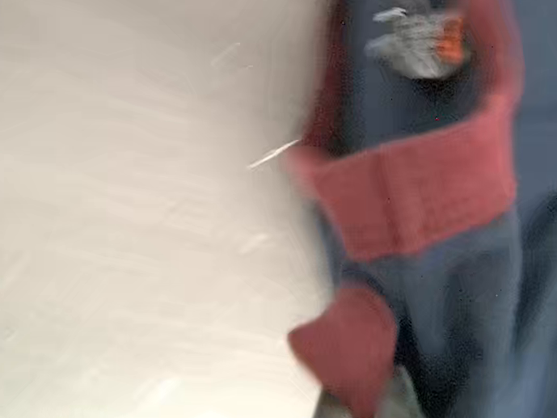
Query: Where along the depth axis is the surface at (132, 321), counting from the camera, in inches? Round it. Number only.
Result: 11
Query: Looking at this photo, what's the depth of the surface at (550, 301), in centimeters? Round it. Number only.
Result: 31
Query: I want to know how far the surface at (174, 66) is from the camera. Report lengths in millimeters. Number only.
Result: 277
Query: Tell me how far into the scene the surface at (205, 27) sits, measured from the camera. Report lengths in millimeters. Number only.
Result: 282
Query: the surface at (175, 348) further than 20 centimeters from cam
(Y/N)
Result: Y
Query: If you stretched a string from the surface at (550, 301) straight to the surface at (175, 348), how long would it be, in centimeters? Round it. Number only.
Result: 20
